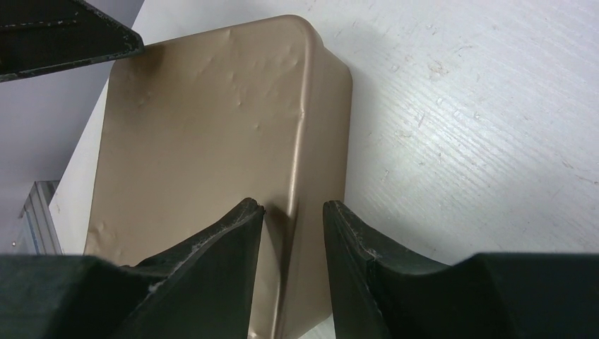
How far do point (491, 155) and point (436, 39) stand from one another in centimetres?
7.3

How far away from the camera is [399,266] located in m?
0.068

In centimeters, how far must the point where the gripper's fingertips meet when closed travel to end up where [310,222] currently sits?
1.5

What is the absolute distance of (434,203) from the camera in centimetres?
17.0

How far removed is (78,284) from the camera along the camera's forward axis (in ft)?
0.102

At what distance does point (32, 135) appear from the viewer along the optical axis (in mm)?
450

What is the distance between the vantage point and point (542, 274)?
0.105 ft

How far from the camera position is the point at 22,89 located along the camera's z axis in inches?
15.84

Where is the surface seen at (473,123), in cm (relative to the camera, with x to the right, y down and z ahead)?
(9.4, -2.4, 16.2)

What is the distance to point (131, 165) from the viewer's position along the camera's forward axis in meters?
0.215

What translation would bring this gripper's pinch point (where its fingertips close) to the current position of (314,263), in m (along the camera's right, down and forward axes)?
(0.012, 0.032, 0.014)

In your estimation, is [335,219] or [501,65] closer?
[335,219]

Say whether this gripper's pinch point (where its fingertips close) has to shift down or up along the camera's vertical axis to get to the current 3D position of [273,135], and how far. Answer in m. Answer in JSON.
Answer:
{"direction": "up", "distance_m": 0.035}

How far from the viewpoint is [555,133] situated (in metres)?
0.143

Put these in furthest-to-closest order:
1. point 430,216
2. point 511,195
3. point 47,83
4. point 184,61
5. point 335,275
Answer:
1. point 47,83
2. point 184,61
3. point 430,216
4. point 511,195
5. point 335,275

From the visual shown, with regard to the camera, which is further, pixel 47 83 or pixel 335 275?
pixel 47 83

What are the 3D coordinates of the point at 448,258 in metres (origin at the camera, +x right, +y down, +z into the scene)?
(0.082, 0.048, 0.164)

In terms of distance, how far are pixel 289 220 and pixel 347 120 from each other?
0.085 metres

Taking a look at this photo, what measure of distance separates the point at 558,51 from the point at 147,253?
0.825ft

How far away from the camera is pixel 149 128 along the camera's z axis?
0.210 m

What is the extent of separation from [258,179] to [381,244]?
82mm

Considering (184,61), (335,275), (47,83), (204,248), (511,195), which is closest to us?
(204,248)

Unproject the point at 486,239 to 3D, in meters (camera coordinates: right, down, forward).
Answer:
(0.097, 0.036, 0.155)

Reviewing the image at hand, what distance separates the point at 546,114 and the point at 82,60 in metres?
0.252

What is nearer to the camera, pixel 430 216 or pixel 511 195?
pixel 511 195

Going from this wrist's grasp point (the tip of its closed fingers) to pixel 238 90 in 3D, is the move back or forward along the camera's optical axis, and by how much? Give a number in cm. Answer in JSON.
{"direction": "forward", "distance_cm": 2.1}
